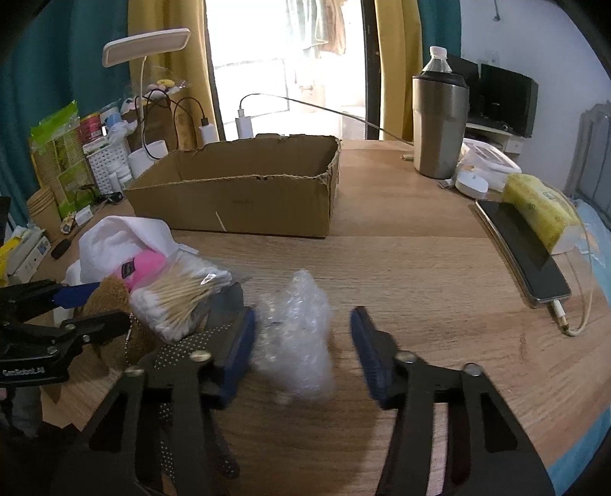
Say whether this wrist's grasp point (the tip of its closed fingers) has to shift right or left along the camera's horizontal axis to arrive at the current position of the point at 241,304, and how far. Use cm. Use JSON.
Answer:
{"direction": "left", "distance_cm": 4.7}

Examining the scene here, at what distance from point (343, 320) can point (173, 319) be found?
0.377ft

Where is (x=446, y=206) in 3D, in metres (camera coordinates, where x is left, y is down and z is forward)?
(-0.181, -0.054, 0.252)

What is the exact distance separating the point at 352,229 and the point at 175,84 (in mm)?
594

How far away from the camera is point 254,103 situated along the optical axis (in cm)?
187.4

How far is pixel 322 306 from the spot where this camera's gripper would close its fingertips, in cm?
1.2

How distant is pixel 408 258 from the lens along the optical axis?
195mm

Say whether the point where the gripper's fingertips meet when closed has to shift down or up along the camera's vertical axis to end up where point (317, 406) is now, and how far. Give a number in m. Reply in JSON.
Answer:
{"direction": "down", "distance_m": 0.054}

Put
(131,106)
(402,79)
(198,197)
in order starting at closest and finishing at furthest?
(198,197), (131,106), (402,79)

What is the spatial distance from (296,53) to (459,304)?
1910mm

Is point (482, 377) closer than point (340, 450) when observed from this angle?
Yes

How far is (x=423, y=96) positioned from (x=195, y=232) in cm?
35.0

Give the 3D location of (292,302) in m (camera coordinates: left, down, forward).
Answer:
(0.006, 0.029, 0.126)

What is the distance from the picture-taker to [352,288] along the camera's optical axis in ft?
0.586

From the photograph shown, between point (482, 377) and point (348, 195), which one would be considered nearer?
point (482, 377)

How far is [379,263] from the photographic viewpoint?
0.195 m

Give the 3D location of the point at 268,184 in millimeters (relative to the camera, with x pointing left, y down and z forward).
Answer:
(28, -54, 186)

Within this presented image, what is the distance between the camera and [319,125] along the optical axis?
203.9 centimetres

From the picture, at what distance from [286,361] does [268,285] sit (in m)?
0.092

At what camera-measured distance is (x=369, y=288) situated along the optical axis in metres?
0.176

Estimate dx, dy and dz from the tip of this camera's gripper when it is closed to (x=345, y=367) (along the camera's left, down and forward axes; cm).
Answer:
(-2.5, 3.7, 0.2)

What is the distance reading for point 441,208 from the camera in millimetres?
249

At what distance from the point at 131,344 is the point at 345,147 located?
18.14 inches

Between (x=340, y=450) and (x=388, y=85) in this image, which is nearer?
(x=340, y=450)

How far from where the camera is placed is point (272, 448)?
9.5 centimetres

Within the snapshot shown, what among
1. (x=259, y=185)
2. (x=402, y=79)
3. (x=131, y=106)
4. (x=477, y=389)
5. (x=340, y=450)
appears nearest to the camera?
(x=477, y=389)

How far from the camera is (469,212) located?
23.8 centimetres
